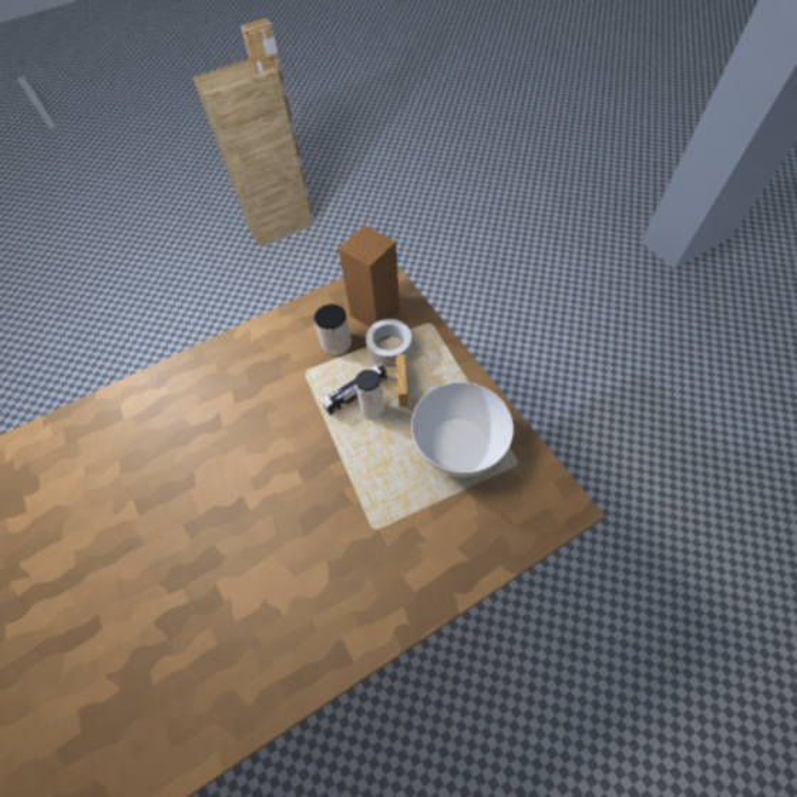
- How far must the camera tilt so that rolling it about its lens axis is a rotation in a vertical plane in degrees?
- around 60 degrees
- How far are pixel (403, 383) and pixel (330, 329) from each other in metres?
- around 0.203 m
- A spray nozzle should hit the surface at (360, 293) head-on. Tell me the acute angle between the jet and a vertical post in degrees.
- around 90 degrees
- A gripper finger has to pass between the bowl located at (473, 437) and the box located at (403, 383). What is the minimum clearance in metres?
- around 0.048 m
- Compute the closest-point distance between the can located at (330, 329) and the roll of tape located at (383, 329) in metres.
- around 0.042 m
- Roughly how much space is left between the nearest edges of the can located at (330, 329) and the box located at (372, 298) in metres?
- around 0.048 m
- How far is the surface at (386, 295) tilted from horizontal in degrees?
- around 90 degrees
